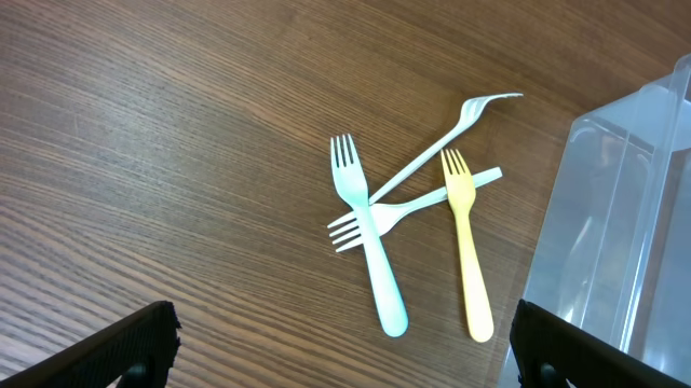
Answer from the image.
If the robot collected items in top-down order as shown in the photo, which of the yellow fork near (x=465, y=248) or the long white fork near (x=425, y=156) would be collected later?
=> the yellow fork
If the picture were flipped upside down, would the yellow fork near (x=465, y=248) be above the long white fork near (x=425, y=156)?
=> yes
